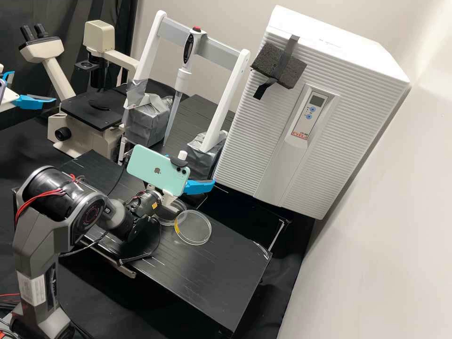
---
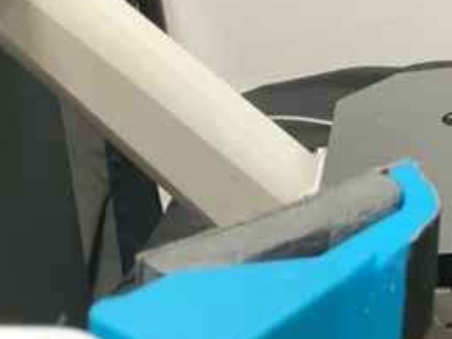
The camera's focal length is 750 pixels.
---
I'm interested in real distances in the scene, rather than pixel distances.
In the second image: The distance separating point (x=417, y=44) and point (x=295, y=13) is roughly 17.7 centimeters.
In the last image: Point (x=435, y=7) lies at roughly 97.7 centimeters from the camera.
